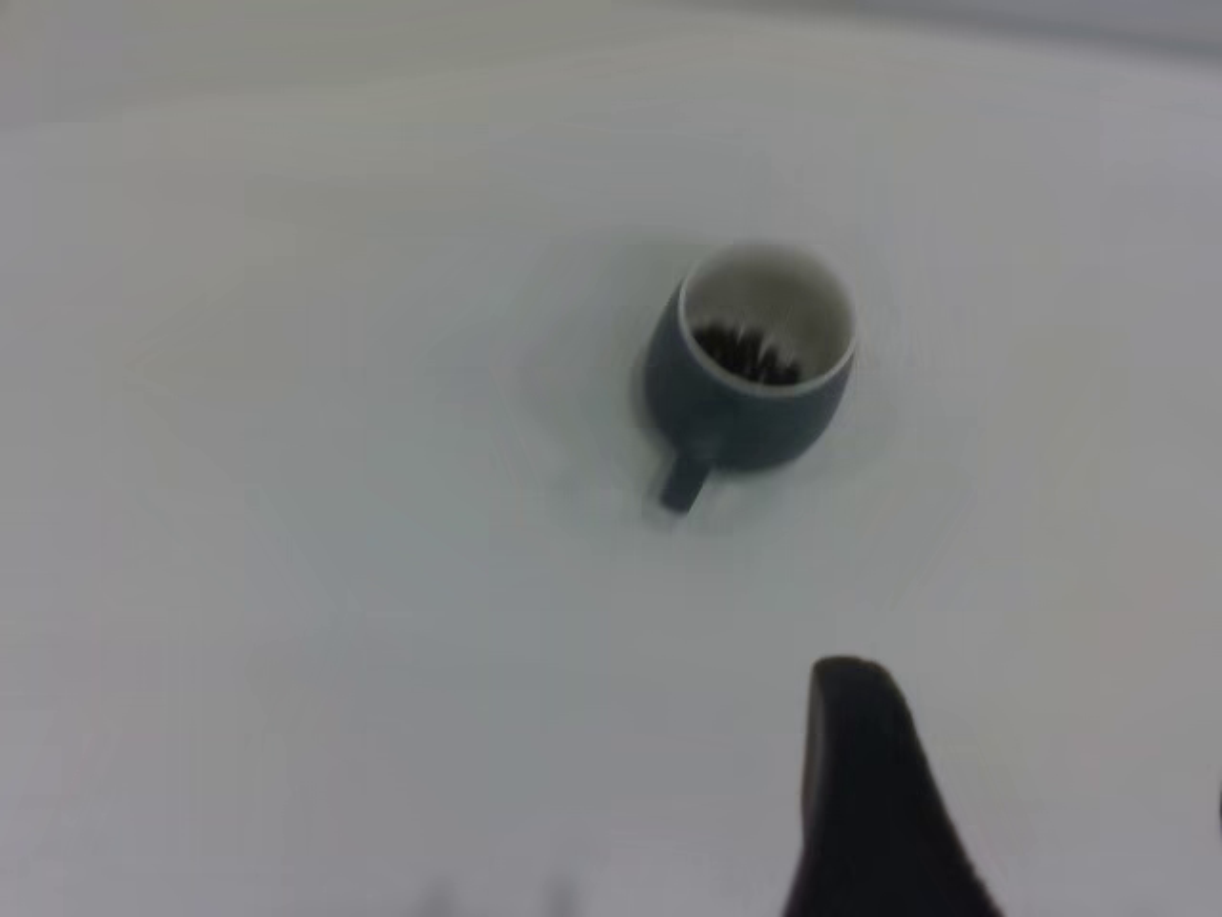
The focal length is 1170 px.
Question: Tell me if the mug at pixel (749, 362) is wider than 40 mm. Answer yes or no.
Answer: Yes

